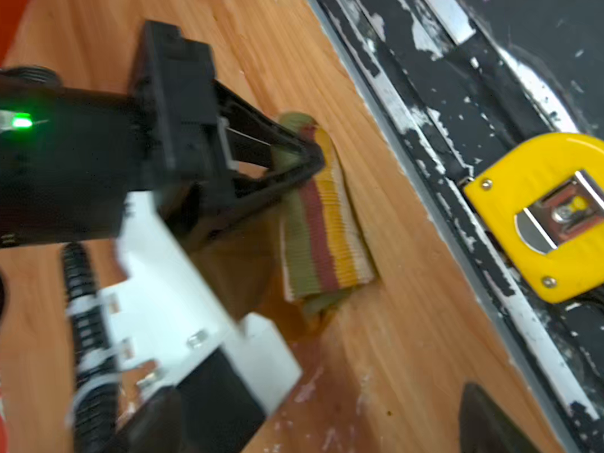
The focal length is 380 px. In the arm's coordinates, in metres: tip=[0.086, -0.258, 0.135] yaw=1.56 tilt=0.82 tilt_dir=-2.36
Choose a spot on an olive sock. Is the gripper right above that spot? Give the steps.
Olive sock: at (321, 237)
Going straight down, the gripper lands at: (455, 312)
Gap right in the picture: about -0.054 m
Gap up in the picture: about 0.034 m
Picture right, in the arm's axes = (cos(yaw), sin(yaw)) = (cos(1.56), sin(1.56)) = (0.011, 1.000)
Picture up, in the arm's axes = (-sin(yaw), cos(yaw)) = (-1.000, 0.011)
Move = gap right * picture right + gap up * picture up = -0.054 * (0.011, 1.000) + 0.034 * (-1.000, 0.011) = (-0.035, -0.054) m
Goal = tip + move = (0.086, -0.258) + (-0.035, -0.054) = (0.051, -0.312) m
Distance to move = sqrt((-0.035)^2 + (-0.054)^2) = 0.064 m
Lined up (within 0.02 m)? 0.064 >= 0.02, so no
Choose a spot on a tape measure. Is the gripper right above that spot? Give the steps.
Tape measure: at (562, 213)
Going straight down, the gripper lands at: (455, 312)
Gap right in the picture: about 0.048 m
Gap up in the picture: about 0.046 m
Picture right, in the arm's axes = (cos(yaw), sin(yaw)) = (cos(1.56), sin(1.56)) = (0.011, 1.000)
Picture up, in the arm's axes = (-sin(yaw), cos(yaw)) = (-1.000, 0.011)
Move = gap right * picture right + gap up * picture up = 0.048 * (0.011, 1.000) + 0.046 * (-1.000, 0.011) = (-0.045, 0.049) m
Goal = tip + move = (0.086, -0.258) + (-0.045, 0.049) = (0.041, -0.209) m
Distance to move = sqrt((-0.045)^2 + 0.049^2) = 0.067 m
Lined up (within 0.02 m)? 0.067 >= 0.02, so no
